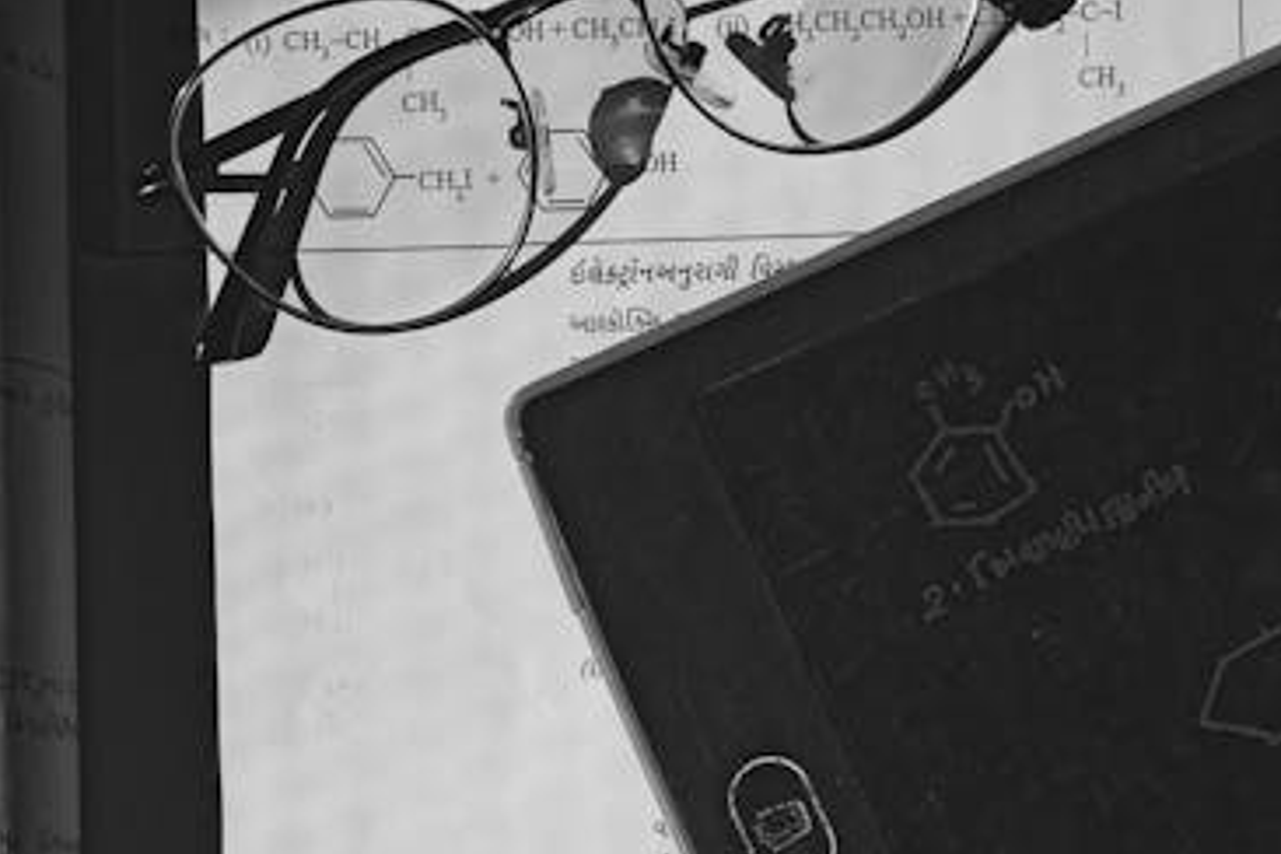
What's the distance between the round eyeglasses lens located at (376,159) and the eyeglasses located at (708,22)?
Approx. 5.2 centimetres

